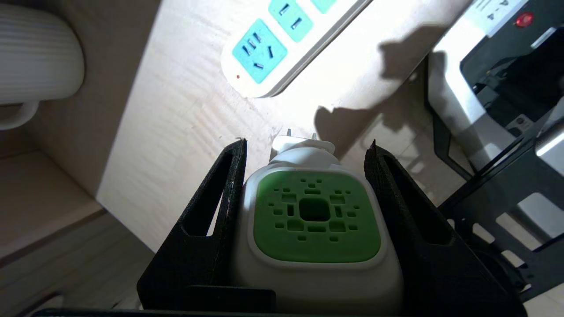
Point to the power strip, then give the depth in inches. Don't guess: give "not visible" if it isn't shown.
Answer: <282, 40>, 7.9 in
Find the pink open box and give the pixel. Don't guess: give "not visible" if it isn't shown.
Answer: not visible
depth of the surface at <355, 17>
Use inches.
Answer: 8.0
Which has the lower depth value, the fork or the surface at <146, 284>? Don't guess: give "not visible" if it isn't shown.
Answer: not visible
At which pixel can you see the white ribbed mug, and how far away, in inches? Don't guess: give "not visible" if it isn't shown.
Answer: <35, 57>, 10.5 in
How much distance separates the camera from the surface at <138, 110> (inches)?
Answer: 12.1
